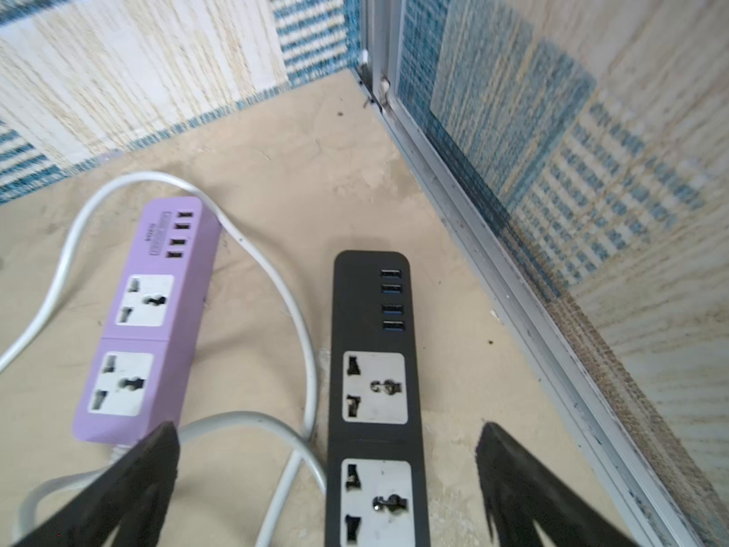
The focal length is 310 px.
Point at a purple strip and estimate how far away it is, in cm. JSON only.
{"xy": [146, 322], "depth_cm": 20.1}
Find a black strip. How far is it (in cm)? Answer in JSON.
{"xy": [375, 379], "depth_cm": 17.1}
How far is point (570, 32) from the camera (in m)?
0.159
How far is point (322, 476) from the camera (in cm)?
18.0
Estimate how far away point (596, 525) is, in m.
0.061
